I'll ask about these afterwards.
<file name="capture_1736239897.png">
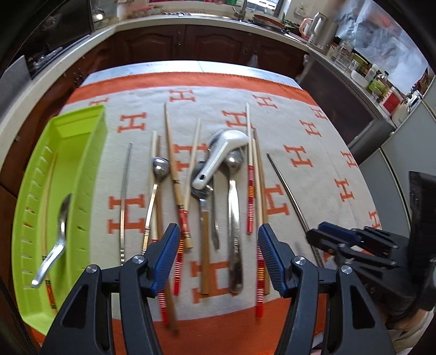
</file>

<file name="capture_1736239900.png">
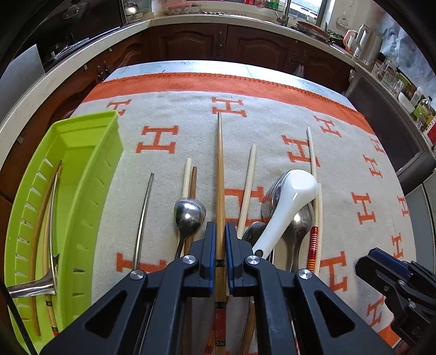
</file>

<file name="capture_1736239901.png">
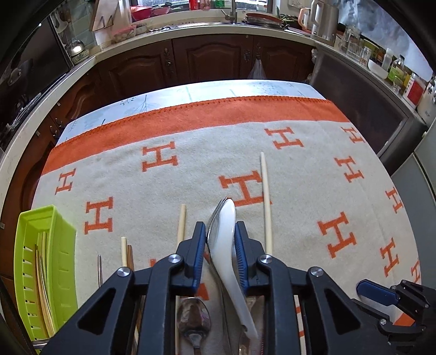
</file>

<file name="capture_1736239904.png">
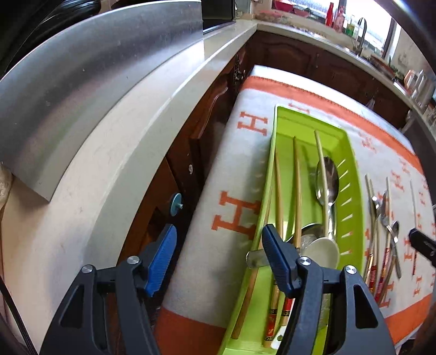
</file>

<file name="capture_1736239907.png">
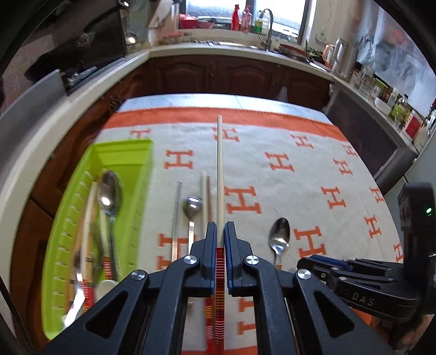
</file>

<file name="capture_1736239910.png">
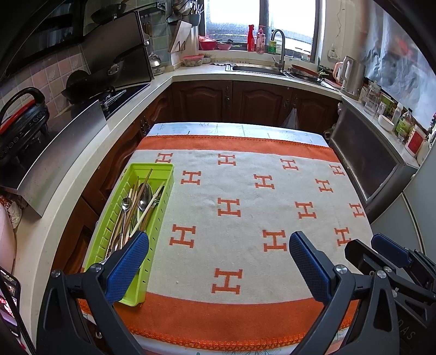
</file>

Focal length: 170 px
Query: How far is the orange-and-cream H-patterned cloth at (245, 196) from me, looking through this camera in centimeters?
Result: 36.6
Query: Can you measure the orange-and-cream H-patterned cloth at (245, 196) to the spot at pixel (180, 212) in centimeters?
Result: 14.4
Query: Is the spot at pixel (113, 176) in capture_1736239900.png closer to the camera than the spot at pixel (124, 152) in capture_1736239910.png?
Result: Yes.
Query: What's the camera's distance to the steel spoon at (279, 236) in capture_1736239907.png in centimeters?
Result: 19.4
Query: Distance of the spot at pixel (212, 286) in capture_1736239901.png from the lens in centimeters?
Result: 12.9
